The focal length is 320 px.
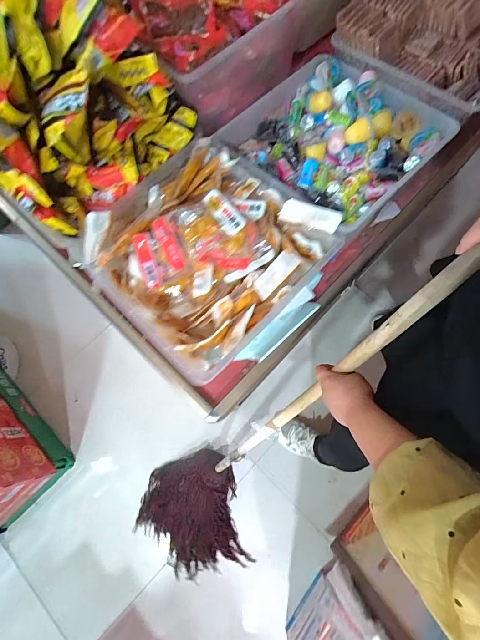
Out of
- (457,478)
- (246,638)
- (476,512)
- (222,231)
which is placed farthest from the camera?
(246,638)

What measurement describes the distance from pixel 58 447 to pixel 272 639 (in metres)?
0.955

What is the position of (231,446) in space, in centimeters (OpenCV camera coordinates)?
(-3.4, 48.2, 120.8)

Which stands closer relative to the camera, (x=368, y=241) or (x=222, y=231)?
(x=222, y=231)

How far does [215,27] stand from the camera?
502 millimetres

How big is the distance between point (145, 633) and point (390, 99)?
5.160ft

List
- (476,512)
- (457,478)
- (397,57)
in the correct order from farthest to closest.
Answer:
(397,57), (457,478), (476,512)

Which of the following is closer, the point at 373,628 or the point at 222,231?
the point at 222,231

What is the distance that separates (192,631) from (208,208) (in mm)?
1319

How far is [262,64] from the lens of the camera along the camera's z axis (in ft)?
1.803

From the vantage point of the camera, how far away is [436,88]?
1.813 ft

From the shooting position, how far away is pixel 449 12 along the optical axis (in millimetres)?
565

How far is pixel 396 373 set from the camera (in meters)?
0.488

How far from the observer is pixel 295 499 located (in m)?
1.155

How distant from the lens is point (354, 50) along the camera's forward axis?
571mm

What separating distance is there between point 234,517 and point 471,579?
1.063m

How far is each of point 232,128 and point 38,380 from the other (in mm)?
1151

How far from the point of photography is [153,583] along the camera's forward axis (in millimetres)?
1046

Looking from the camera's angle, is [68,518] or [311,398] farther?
[68,518]

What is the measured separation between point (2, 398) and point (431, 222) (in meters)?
1.870

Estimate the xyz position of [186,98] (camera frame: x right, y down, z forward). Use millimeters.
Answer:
(-81, -333, 476)

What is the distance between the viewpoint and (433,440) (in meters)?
0.354

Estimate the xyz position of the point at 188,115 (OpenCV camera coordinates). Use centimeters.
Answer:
(-8.0, -31.5, 48.7)
